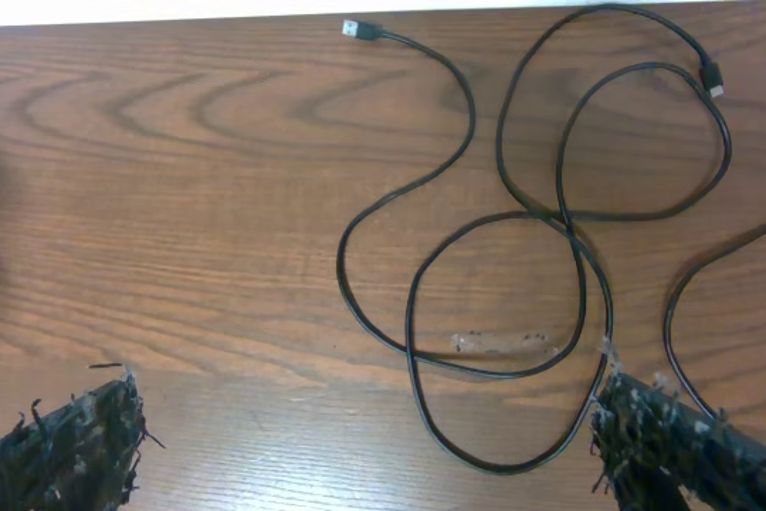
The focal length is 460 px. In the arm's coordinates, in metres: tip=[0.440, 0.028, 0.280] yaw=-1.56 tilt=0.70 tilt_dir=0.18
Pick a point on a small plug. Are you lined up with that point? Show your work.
Small plug: pixel (362, 30)
Where the gripper would land if lowered straight down: (407, 386)
Offset right in the picture ≈ -0.034 m
Offset up in the picture ≈ 0.316 m
Picture right, in the arm's axes = (cos(yaw), sin(yaw)) = (cos(-1.56), sin(-1.56)) = (0.011, -1.000)
Picture up, in the arm's axes = (-sin(yaw), cos(yaw)) = (1.000, 0.011)
Move = offset right · picture right + offset up · picture up = -0.034 · (0.011, -1.000) + 0.316 · (1.000, 0.011) = (0.316, 0.037) m
New position = tip + move = (0.440, 0.028) + (0.316, 0.037) = (0.756, 0.065) m
Distance to move = √(0.316² + 0.037²) = 0.318 m
Lined up (within 0.02 m)? 0.318 ≥ 0.02, so no
